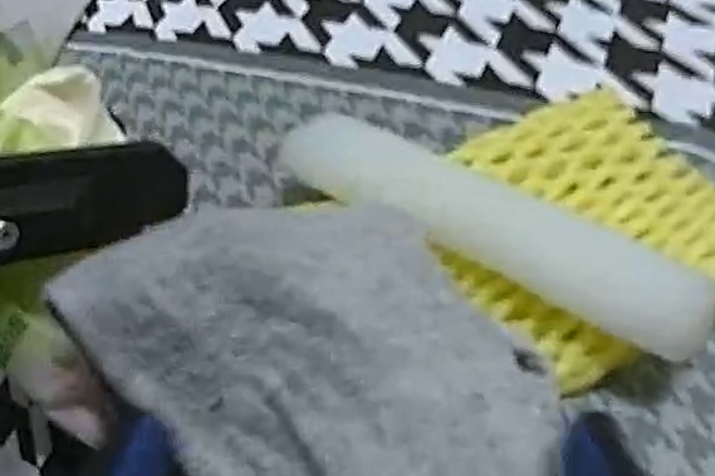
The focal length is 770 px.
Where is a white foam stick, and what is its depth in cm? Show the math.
Position in the image: (499, 235)
Opposite edges: (483, 264), (519, 190)
Size in pixels = sqrt((519 - 483)^2 + (264 - 190)^2) = 82 px
True size: about 1.8 cm
Distance from the camera = focal length * true size / size in pixels = 770 * 1.8 / 82 = 16.9 cm
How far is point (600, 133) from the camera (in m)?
0.188
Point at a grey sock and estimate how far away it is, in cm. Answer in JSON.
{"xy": [336, 410], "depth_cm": 11.4}
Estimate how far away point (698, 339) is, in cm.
13.9
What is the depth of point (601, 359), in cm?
15.0
